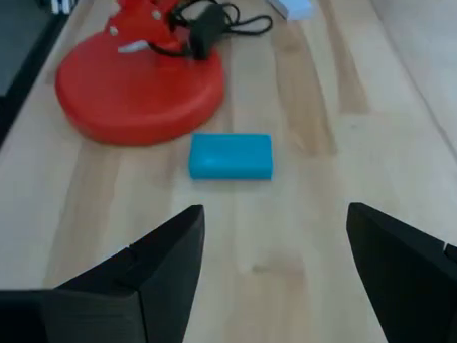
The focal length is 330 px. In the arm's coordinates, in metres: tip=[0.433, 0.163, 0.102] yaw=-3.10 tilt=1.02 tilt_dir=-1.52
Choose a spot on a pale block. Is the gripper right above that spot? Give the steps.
Pale block: at (287, 3)
Where the gripper would land: (274, 313)
Gap right in the picture ≈ 0.026 m
Gap up in the picture ≈ 0.337 m
Picture right, in the arm's axes = (cos(yaw), sin(yaw)) = (cos(-3.10), sin(-3.10)) = (-0.999, -0.042)
Picture up, in the arm's axes = (-sin(yaw), cos(yaw)) = (0.042, -0.999)
Move = gap right × picture right + gap up × picture up = 0.026 × (-0.999, -0.042) + 0.337 × (0.042, -0.999) = (-0.012, -0.338) m
New position = tip + move = (0.433, 0.163) + (-0.012, -0.338) = (0.421, -0.175) m
Length of the move = √((-0.012)² + (-0.338)²) = 0.338 m
Lined up (within 0.02 m)? 0.338 ≥ 0.02, so no
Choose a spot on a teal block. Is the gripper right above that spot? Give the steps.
Teal block: at (231, 156)
Where the gripper would land: (274, 313)
Gap right in the picture ≈ -0.030 m
Gap up in the picture ≈ 0.106 m
Picture right, in the arm's axes = (cos(yaw), sin(yaw)) = (cos(-3.10), sin(-3.10)) = (-0.999, -0.042)
Picture up, in the arm's axes = (-sin(yaw), cos(yaw)) = (0.042, -0.999)
Move = gap right × picture right + gap up × picture up = -0.030 × (-0.999, -0.042) + 0.106 × (0.042, -0.999) = (0.034, -0.105) m
New position = tip + move = (0.433, 0.163) + (0.034, -0.105) = (0.467, 0.058) m
Length of the move = √(0.034² + (-0.105)²) = 0.110 m
Lined up (within 0.02 m)? 0.110 ≥ 0.02, so no
